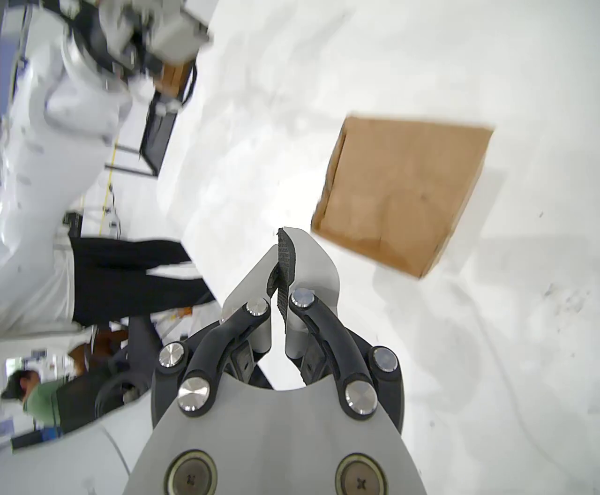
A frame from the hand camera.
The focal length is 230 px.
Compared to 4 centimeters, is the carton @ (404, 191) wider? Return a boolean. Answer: True
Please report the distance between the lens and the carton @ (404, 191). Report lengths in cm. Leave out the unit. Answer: 12.9
